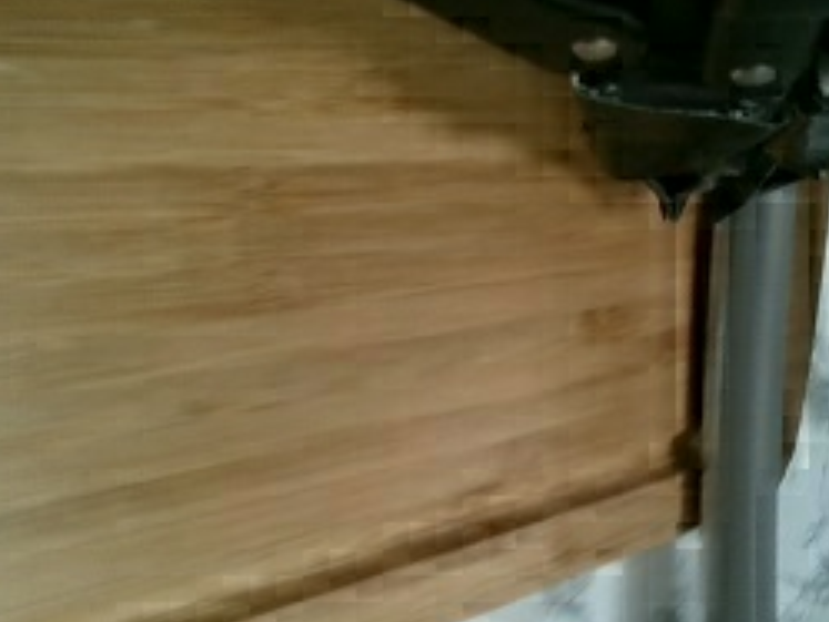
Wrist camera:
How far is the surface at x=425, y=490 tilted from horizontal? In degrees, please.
1

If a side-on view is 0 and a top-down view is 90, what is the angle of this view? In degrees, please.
55

